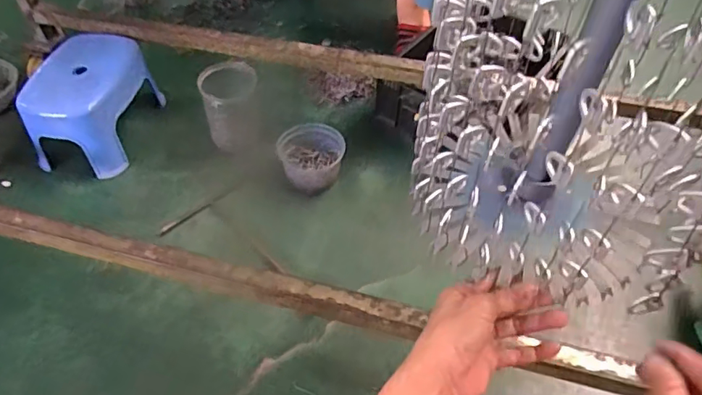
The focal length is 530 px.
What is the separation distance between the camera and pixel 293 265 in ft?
2.660

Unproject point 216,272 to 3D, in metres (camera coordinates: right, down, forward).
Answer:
(-0.166, 0.092, 0.637)

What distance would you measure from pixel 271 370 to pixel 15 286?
1.402ft

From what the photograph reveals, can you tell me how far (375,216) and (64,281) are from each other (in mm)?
499

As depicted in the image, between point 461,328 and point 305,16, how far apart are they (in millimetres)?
1120

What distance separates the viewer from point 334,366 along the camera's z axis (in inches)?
28.24

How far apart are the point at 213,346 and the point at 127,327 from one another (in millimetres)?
135

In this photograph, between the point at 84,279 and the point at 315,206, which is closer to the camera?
the point at 84,279

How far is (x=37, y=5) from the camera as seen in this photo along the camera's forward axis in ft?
3.368

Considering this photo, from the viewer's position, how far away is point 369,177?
93.3 cm

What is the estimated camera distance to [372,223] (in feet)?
2.806

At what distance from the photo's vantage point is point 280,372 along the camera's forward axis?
714mm

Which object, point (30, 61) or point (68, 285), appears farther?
point (30, 61)

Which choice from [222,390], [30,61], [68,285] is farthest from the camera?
[30,61]

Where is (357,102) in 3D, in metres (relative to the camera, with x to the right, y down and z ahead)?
(0.012, -0.192, 1.072)

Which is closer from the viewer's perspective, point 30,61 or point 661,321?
point 661,321

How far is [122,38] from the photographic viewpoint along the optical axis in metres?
0.935

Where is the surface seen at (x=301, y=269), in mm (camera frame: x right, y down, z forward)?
(-76, 111, 805)

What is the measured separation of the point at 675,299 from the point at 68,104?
1025mm

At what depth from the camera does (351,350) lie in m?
0.726

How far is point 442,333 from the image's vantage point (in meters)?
0.390

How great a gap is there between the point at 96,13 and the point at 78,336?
89.2 centimetres

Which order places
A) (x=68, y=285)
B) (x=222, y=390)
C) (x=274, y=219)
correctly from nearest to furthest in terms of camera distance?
1. (x=222, y=390)
2. (x=68, y=285)
3. (x=274, y=219)
